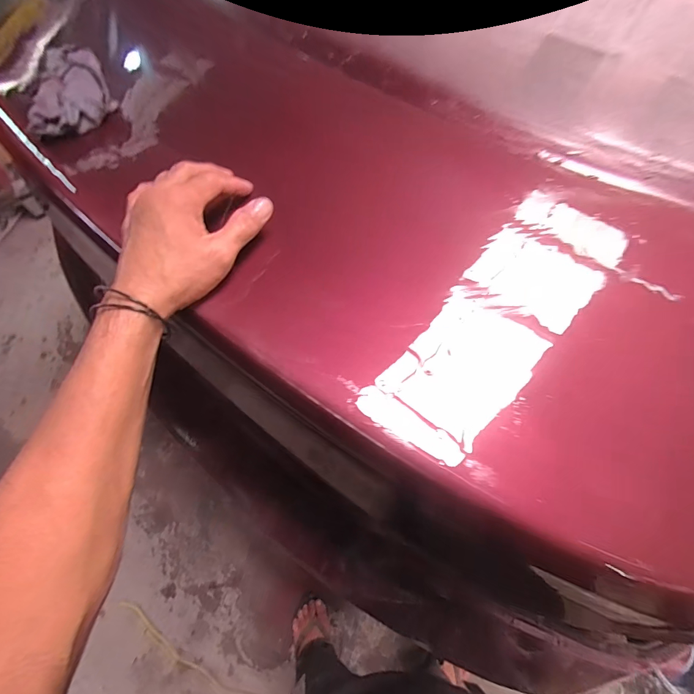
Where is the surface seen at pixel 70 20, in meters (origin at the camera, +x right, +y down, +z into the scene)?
(-0.366, -0.433, 0.480)

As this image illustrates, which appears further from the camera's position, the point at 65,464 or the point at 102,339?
the point at 102,339

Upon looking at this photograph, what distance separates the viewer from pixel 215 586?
3.687ft

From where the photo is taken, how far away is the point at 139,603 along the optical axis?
112.5cm

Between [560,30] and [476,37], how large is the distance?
0.260 ft

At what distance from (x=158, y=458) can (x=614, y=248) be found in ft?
4.507

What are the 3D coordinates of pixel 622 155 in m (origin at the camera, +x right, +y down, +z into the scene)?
(0.266, -0.185, 0.349)

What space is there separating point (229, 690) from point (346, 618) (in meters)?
0.365

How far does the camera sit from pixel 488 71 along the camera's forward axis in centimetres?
38.1

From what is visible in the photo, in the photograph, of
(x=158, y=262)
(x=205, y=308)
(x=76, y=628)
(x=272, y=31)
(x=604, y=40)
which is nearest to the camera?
(x=76, y=628)

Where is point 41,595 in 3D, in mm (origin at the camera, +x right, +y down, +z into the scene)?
(-169, 138, 201)

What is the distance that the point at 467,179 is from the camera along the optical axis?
0.386 meters

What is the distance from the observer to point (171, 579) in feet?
3.713

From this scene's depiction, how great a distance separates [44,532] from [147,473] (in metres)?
1.185

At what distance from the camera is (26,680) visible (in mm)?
188

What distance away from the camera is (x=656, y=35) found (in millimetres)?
334

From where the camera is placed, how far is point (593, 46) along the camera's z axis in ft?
1.145

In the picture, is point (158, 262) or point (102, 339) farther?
point (158, 262)

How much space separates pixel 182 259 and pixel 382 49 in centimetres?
34.9

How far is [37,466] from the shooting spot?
0.711ft

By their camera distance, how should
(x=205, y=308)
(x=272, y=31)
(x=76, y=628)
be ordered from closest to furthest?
1. (x=76, y=628)
2. (x=205, y=308)
3. (x=272, y=31)

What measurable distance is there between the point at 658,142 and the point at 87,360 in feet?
1.725
